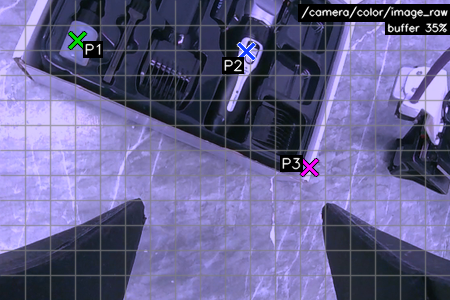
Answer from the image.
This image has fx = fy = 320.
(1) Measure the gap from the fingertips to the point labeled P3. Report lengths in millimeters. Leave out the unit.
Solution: 198
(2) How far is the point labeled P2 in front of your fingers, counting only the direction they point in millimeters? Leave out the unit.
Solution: 209
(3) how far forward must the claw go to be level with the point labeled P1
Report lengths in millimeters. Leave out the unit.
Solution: 155
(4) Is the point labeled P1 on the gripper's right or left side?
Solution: left
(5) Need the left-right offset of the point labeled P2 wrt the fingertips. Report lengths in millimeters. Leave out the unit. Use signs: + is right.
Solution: 5
